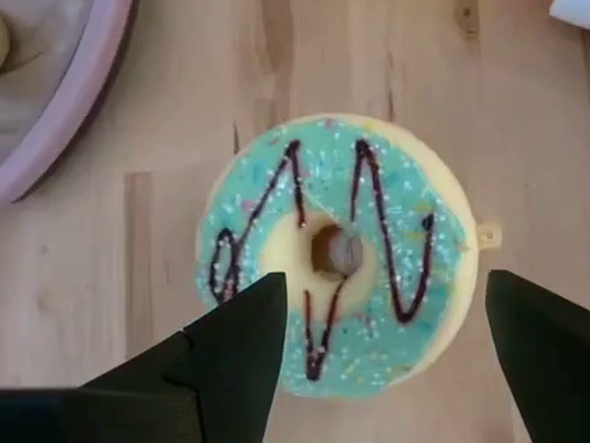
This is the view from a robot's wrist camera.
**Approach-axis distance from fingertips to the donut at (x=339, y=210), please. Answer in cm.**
2.3 cm

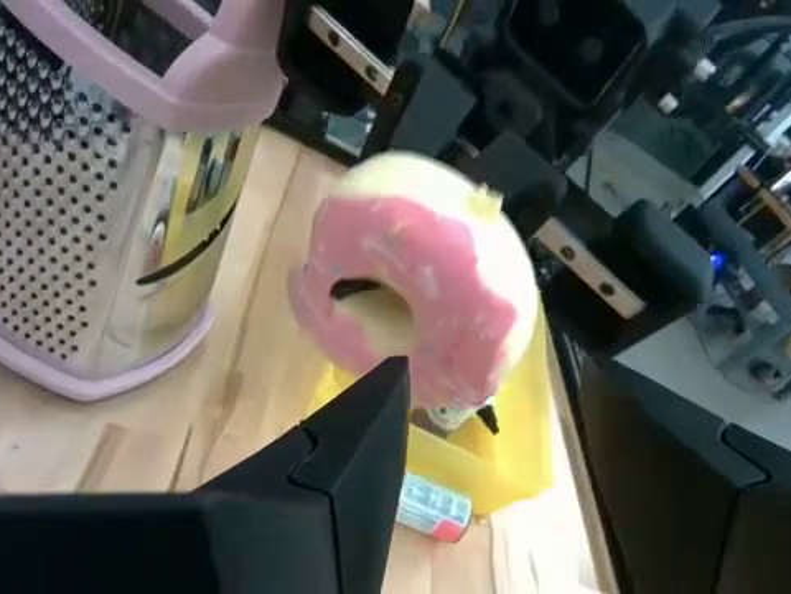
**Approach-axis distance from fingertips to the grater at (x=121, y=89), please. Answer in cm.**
13.0 cm

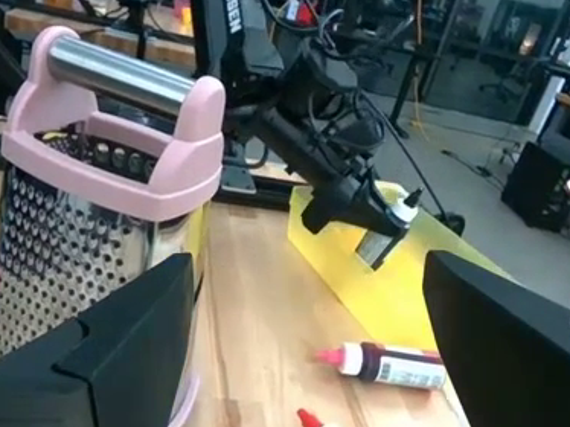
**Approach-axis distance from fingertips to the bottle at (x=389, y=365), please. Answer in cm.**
26.8 cm

